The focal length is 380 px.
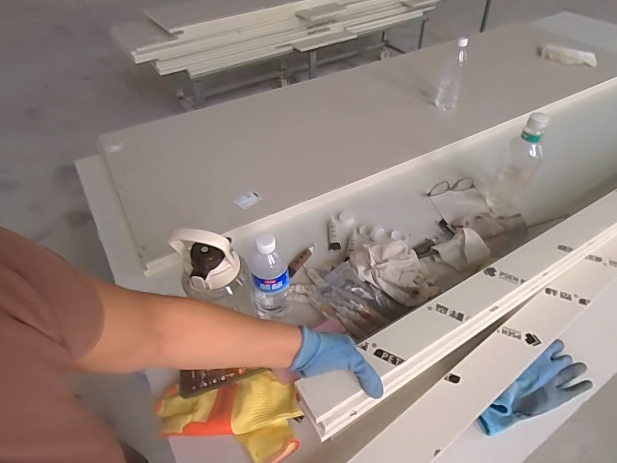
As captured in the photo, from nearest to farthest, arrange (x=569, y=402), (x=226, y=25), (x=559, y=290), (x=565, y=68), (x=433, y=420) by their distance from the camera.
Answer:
(x=433, y=420) → (x=569, y=402) → (x=559, y=290) → (x=565, y=68) → (x=226, y=25)

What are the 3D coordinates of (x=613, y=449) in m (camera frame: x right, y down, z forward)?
(1.016, 0.727, 1.272)

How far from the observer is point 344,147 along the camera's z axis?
1.600 metres

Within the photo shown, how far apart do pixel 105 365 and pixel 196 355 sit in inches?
4.24

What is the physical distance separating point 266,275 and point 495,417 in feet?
1.405

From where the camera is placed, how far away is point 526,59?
162.4 cm

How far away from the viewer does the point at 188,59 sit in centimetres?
235.2

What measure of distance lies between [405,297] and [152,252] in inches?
22.02

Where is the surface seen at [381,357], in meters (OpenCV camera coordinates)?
(0.109, 0.188, 0.570)

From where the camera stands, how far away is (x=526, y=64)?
1612 mm

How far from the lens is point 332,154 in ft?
5.402

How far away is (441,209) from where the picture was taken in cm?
100.0

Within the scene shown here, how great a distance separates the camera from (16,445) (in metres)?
0.212

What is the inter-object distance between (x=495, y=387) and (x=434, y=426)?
0.124 metres

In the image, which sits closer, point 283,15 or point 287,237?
point 287,237

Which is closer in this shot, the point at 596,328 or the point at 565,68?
the point at 596,328

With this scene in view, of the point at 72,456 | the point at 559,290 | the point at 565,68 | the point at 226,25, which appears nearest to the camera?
the point at 72,456

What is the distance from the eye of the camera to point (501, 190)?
3.521 feet

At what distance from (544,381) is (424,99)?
1.049 meters

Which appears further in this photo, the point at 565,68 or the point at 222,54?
the point at 222,54

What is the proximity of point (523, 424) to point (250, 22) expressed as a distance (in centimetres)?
251.4

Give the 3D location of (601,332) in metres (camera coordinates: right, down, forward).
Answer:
(0.564, 0.195, 0.734)

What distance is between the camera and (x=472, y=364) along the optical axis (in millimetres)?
623
